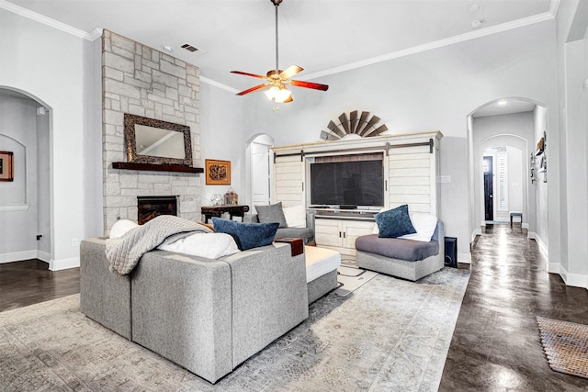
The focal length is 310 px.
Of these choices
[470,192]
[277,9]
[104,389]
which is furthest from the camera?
[470,192]

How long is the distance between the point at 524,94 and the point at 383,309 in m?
3.61

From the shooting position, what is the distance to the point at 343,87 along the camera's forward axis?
5.68 meters

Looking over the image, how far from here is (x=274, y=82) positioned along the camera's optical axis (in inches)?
140

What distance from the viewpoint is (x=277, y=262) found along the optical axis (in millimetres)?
2188

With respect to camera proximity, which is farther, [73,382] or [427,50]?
[427,50]

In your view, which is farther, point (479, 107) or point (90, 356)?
point (479, 107)

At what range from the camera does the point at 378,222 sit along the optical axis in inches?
166

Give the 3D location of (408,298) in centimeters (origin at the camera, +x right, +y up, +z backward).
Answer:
(116, -104, -313)

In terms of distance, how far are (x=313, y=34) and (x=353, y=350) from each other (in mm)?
4139

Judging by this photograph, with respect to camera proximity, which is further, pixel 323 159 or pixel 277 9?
pixel 323 159

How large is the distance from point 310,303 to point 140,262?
1.56 metres

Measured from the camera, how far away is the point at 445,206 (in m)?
4.76

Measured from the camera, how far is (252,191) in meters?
7.21

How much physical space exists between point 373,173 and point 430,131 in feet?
3.44

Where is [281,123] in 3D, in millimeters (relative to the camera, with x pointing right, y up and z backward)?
(-258, 1511, -6453)

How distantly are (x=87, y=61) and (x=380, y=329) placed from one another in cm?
528

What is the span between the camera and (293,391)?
1.70 m

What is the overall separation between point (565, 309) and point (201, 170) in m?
5.25

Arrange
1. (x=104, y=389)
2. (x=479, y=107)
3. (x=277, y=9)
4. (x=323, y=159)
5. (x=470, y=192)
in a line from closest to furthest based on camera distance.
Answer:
(x=104, y=389) < (x=277, y=9) < (x=479, y=107) < (x=323, y=159) < (x=470, y=192)

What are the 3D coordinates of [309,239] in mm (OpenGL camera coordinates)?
(240, -682, -4898)

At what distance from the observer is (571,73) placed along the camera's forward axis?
3549 mm

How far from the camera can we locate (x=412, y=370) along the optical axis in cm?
191
